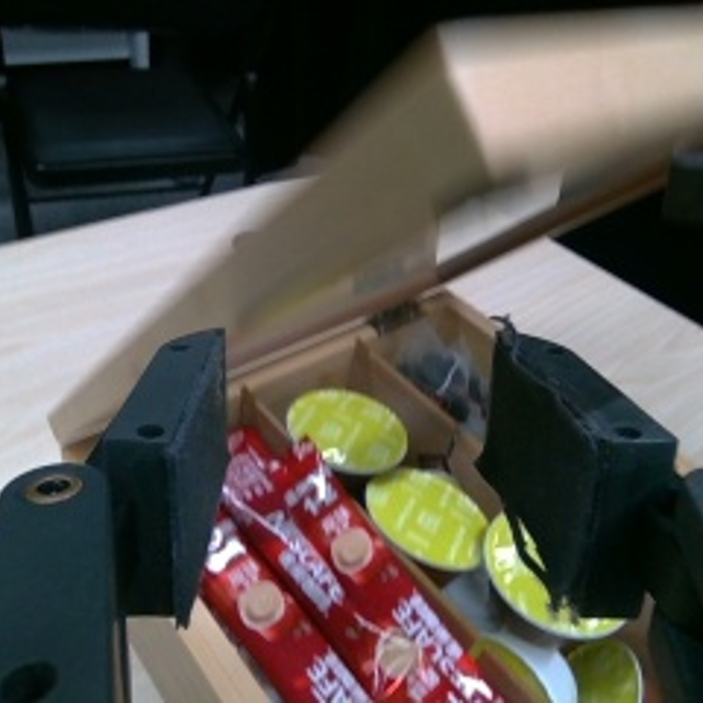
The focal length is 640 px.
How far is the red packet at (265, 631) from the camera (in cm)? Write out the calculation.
True size ≈ 2.1 cm
Edge pixels: (245, 648), (297, 606)
Size in pixels = √((297 - 245)² + (648 - 606)²) = 67 px
Distance = focal length · true size / size in pixels = 640 · 2.1 / 67 = 20.1 cm
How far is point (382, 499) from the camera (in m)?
0.249
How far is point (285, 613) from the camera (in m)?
0.209
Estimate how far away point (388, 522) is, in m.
0.239
